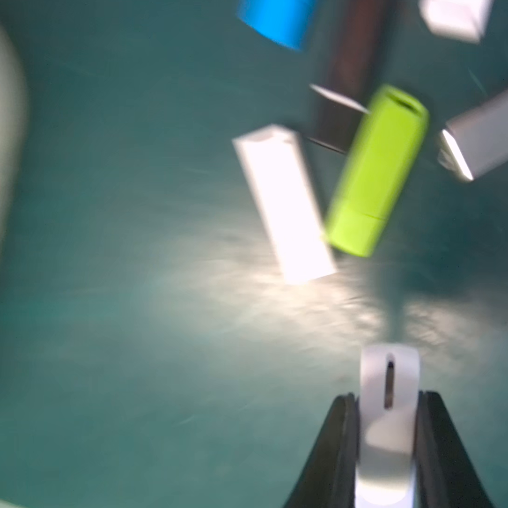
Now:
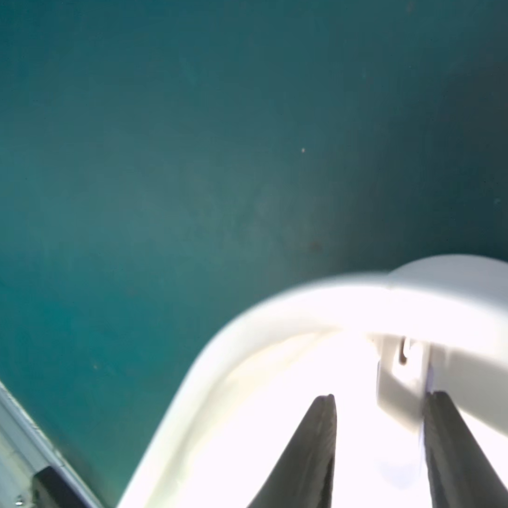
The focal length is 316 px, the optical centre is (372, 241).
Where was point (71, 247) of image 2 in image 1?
out of view
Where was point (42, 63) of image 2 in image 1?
out of view
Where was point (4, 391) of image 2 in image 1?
out of view
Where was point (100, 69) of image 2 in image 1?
out of view
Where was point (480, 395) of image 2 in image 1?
out of view
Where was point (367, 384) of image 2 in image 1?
out of view
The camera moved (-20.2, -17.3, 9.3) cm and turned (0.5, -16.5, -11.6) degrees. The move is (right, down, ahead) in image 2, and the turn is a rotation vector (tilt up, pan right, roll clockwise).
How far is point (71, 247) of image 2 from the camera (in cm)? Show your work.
In image 1: out of view, so can't triangulate
Estimated depth ≈ 17.7 cm
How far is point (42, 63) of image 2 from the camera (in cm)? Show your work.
In image 1: out of view, so can't triangulate
Estimated depth ≈ 15.9 cm
